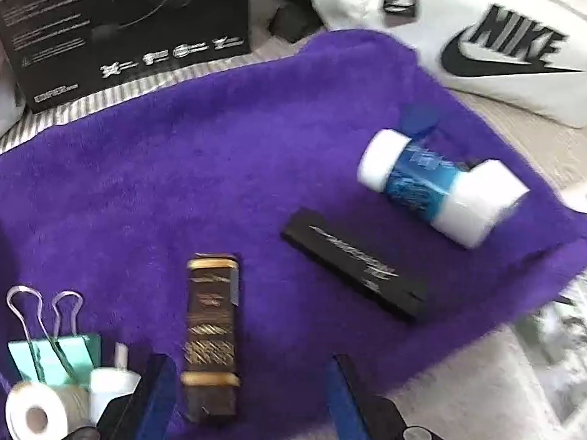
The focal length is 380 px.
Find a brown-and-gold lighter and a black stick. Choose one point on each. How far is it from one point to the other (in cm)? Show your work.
Brown-and-gold lighter: pixel (212, 339), depth ≈ 16.0 cm
Black stick: pixel (357, 264), depth ≈ 17.5 cm
Offset across the image ≈ 7.4 cm
Depth offset = 17.5 - 16.0 = 1.5 cm
Straight-line distance = √(offset across the image² + depth offset²) = √(7.4² + 1.5²) = 7.6 cm
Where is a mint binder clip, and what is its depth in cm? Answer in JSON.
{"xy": [57, 351], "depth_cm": 14.9}
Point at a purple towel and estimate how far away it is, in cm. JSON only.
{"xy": [195, 158], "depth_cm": 23.1}
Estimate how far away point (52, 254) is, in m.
0.198
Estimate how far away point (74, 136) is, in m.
0.212
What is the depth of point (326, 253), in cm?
17.9
